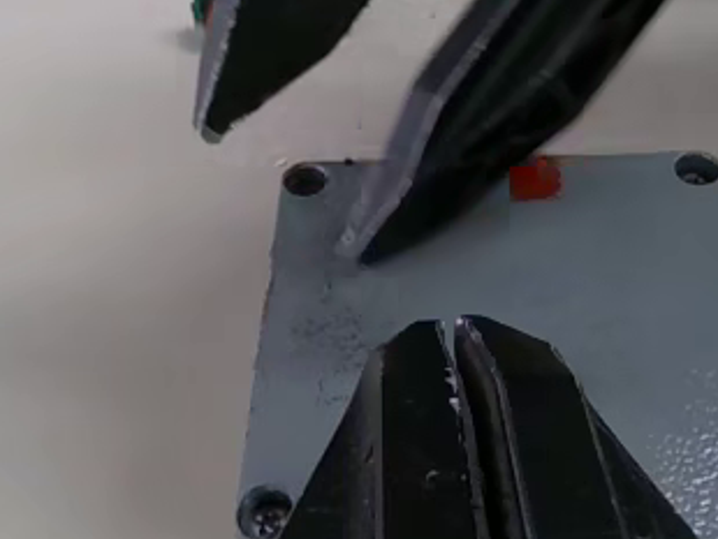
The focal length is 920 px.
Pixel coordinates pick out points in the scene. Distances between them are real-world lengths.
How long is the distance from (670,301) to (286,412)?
5.8 cm

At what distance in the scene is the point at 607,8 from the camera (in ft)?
0.464

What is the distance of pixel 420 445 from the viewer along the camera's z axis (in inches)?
2.76

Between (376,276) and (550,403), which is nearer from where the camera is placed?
(550,403)

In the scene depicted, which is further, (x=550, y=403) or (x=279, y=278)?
(x=279, y=278)

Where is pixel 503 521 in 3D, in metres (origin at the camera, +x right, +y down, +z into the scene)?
(0.010, 0.018, 0.065)

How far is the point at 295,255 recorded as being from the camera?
0.144 m

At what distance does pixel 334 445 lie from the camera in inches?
2.88

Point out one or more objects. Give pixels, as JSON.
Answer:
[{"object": "grey lid", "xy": [550, 322]}]

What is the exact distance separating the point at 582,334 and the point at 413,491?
70mm

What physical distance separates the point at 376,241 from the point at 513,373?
64 mm

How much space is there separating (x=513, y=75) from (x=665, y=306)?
0.041 m

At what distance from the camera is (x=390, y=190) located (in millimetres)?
141

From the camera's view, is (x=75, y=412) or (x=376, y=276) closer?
(x=376, y=276)

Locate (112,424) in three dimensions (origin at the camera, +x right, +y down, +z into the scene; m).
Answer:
(-0.054, 0.034, 0.199)

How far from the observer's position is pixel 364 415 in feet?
0.251

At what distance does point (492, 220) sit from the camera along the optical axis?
5.76 inches

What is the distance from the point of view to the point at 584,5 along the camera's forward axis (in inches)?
5.43
